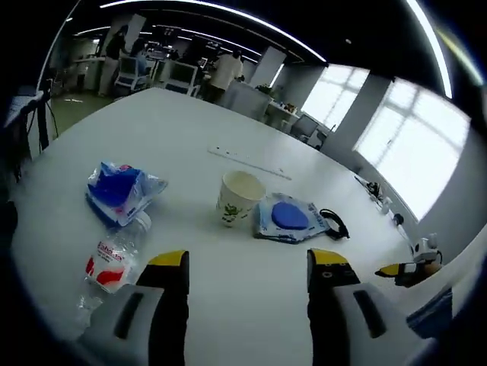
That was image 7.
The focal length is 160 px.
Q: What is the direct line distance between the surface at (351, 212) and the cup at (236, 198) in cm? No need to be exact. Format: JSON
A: {"estimate_cm": 60}
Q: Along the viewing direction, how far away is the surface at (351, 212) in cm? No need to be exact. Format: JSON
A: {"estimate_cm": 59}
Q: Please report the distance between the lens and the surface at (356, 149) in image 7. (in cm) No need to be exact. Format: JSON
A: {"estimate_cm": 234}
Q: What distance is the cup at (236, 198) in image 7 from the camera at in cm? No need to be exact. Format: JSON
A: {"estimate_cm": 23}
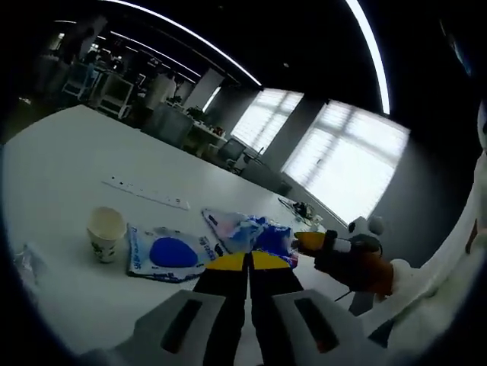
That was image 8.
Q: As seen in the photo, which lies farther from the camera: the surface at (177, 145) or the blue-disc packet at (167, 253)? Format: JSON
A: {"estimate": "surface at (177, 145)"}
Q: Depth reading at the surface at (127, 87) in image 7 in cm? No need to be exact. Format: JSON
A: {"estimate_cm": 170}
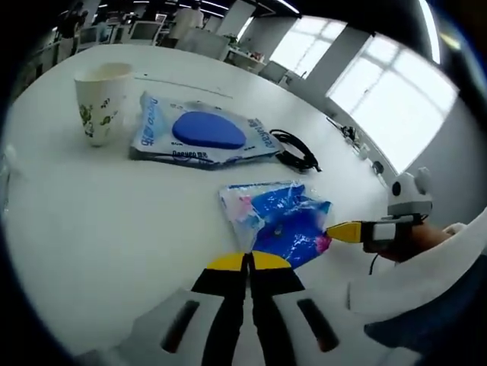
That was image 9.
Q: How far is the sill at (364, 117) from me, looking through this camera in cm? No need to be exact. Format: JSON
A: {"estimate_cm": 173}
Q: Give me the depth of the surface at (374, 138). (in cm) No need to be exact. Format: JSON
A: {"estimate_cm": 164}
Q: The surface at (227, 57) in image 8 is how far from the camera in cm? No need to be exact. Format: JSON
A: {"estimate_cm": 313}
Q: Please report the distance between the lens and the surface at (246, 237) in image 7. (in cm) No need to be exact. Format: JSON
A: {"estimate_cm": 27}
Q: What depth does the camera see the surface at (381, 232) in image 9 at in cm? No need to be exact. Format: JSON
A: {"estimate_cm": 14}
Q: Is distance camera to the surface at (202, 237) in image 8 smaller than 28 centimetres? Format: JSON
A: {"estimate": false}
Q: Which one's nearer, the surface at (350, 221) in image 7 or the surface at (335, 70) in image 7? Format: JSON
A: {"estimate": "surface at (350, 221) in image 7"}
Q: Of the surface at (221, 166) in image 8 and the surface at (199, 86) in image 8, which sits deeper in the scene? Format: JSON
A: {"estimate": "surface at (199, 86) in image 8"}
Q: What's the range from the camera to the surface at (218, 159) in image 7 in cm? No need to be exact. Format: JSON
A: {"estimate_cm": 43}
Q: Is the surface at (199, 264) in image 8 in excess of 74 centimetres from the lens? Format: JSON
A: {"estimate": false}
